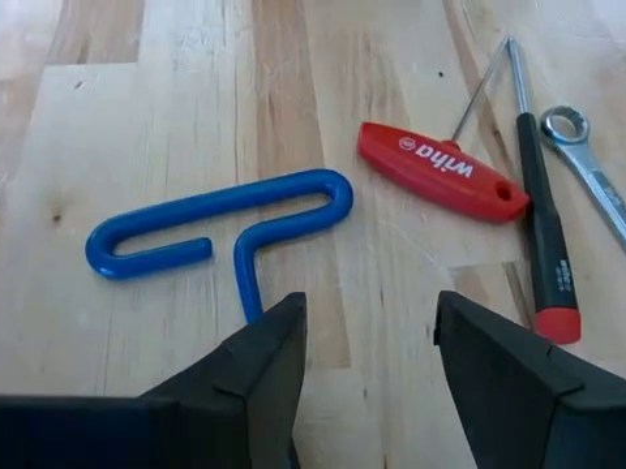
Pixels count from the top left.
So how far away from us is the spot at <514, 349> in this picture? Measure in m. Leave out the unit. -> 0.070
which is deeper the spot at <444, 440> or the spot at <446, 232> -> spot at <446, 232>
Work out whether the spot at <93, 263> or the spot at <184, 146> is the more distant one. -> spot at <184, 146>
How far from the spot at <514, 349> is the spot at <184, 146>? Measure in m. Leave out the unit. -> 0.162
How far does the camera sit from the spot at <617, 205>? Measure in m. Leave out the unit. -> 0.175
